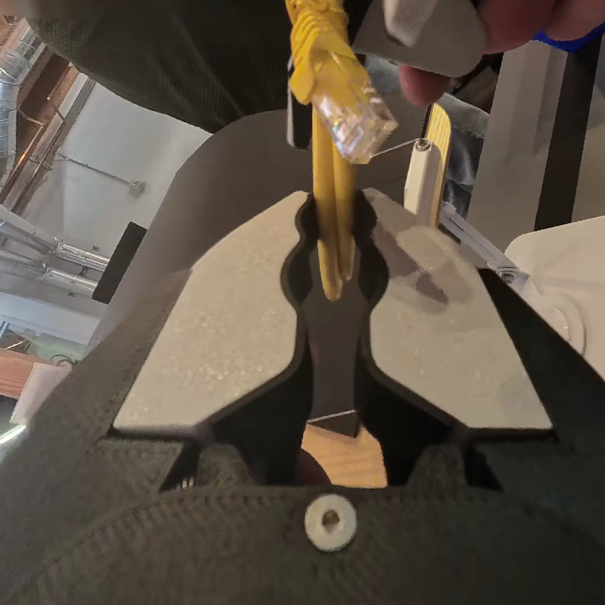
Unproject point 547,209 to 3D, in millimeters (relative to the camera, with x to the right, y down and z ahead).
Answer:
(255, -101, 407)

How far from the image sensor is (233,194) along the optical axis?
41.6cm

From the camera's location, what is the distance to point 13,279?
13.242ft

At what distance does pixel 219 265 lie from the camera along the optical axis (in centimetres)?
9.6

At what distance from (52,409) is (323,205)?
0.250ft

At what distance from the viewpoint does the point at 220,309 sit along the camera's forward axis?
8.6 cm

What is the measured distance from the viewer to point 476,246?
37.7cm

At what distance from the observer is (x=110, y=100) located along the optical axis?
169.29 inches

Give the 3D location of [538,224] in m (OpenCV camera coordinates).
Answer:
(0.248, -0.086, 0.414)

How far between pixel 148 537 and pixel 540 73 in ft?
2.045

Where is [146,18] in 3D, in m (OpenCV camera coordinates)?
(-0.266, -0.490, 0.658)

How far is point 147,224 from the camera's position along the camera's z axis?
172.19 inches

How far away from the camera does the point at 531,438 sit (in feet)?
0.210

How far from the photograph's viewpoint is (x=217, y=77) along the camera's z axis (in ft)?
2.339
